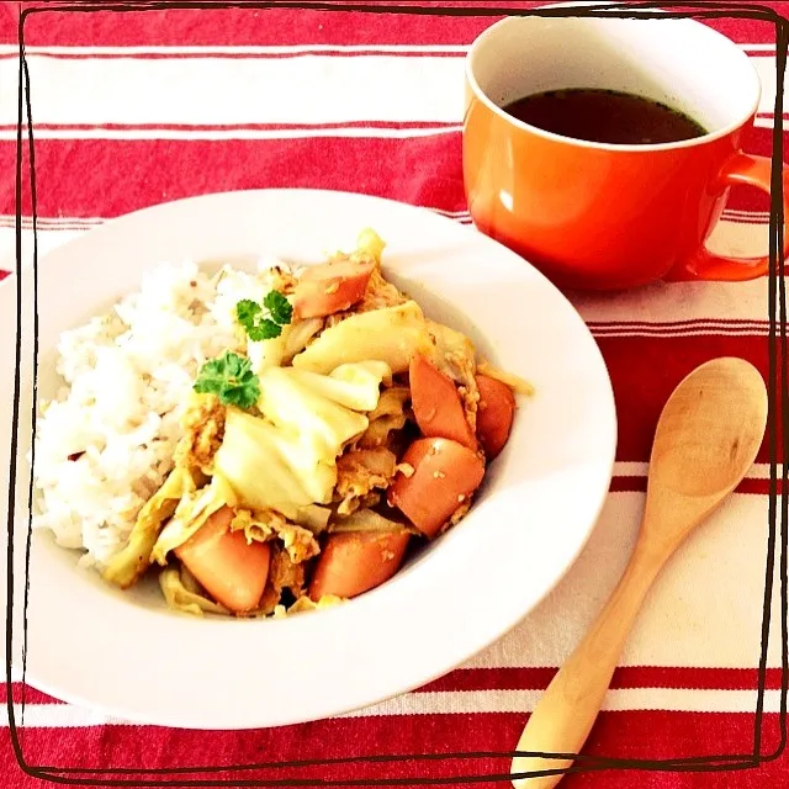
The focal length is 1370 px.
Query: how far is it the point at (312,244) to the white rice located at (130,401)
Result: Roughly 10.7 centimeters.
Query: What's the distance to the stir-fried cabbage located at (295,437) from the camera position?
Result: Roughly 48.1 centimeters.
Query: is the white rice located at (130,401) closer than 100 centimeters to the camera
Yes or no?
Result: Yes.
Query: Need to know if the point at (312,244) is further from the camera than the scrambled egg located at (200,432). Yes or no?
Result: Yes.
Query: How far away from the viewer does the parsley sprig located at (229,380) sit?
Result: Roughly 48.7 centimeters.
